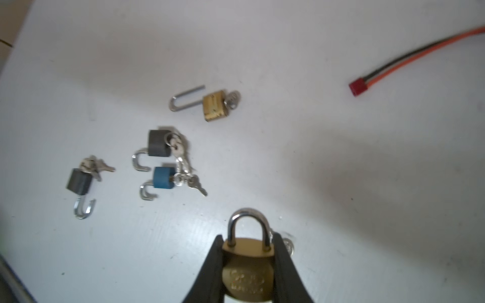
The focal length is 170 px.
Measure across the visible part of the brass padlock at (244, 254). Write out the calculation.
Real size ≈ 2.2 cm
Endpoints: (224, 254), (274, 255)
Apparent size = √((274 - 224)² + (255 - 254)²) = 50 px
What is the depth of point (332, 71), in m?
0.177
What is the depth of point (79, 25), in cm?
32.1
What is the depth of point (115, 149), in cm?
24.7
